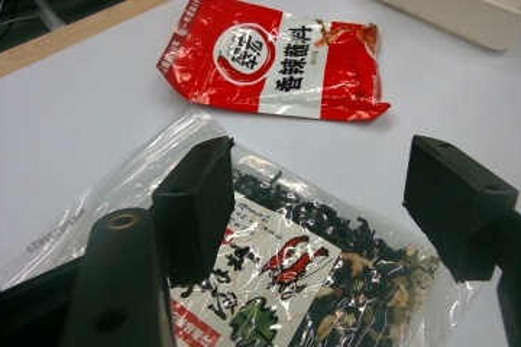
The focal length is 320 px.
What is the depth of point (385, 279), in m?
0.201
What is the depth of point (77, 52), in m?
0.339
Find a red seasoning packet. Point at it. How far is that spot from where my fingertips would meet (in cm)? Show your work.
Where the fingertips would meet: at (314, 159), depth ≈ 10.8 cm
Red seasoning packet: at (255, 60), depth ≈ 32.9 cm
Forward = object depth - fingertip depth = 32.9 - 10.8 = 22.1 cm
Right of the fingertips ≈ -5.2 cm
Down from the fingertips ≈ -11.5 cm
Total distance = sqrt(forward^2 + right^2 + down^2) = sqrt(22.1^2 + (-5.2)^2 + (-11.5)^2) = 25.4 cm
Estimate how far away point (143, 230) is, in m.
0.070
